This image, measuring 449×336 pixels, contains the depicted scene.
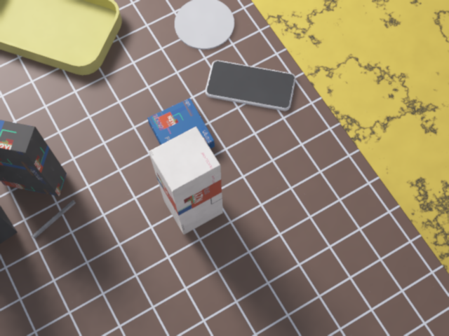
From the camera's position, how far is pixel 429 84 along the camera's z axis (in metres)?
2.077

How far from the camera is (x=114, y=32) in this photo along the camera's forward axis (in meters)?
1.119

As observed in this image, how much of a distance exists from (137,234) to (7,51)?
0.411 meters

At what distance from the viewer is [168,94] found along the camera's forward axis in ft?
3.563

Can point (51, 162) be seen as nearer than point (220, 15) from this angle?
Yes

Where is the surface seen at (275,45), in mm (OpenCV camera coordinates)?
(88, -212, 1118)

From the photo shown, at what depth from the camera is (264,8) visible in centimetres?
219.3

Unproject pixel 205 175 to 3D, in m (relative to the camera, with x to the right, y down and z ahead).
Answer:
(-0.025, 0.009, 0.822)

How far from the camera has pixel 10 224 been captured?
976 mm

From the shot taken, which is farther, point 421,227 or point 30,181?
point 421,227

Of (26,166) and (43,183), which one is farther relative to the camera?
(43,183)

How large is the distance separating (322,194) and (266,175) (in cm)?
9.2

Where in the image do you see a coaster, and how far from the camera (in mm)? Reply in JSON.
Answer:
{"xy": [204, 24], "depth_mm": 1132}

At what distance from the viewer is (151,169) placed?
103.6 cm

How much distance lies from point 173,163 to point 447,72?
5.011ft

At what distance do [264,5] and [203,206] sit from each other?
1423mm

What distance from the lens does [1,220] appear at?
93.5cm

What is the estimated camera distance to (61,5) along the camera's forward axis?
1.151 metres
